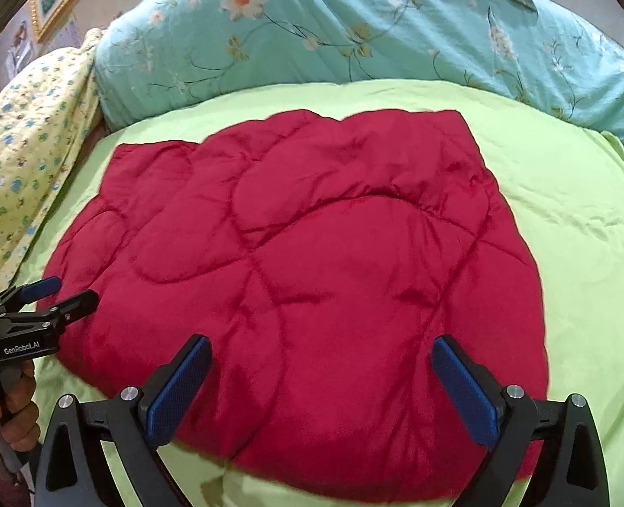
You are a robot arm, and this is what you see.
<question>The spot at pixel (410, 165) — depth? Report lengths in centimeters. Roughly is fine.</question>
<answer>17 cm</answer>
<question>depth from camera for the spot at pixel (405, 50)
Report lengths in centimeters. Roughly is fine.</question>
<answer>39 cm</answer>
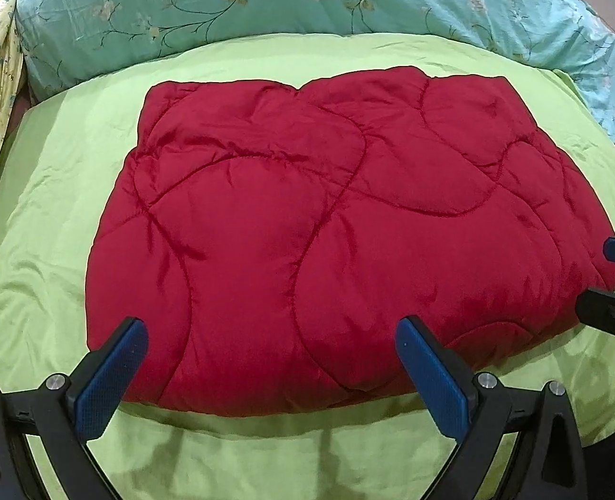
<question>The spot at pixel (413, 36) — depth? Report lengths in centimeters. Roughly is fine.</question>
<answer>48 cm</answer>
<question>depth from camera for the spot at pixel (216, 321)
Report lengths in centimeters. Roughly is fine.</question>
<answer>15 cm</answer>
